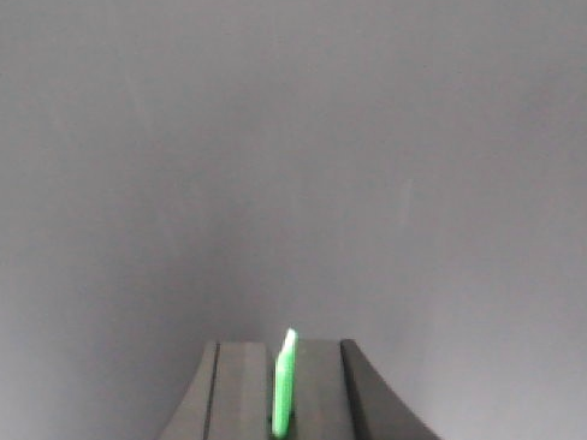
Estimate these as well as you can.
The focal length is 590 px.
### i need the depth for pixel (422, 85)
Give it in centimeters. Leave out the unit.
24

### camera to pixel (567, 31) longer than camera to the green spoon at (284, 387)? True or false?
True

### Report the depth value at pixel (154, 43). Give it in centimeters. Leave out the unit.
25

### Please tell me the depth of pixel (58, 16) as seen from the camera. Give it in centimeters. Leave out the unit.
24

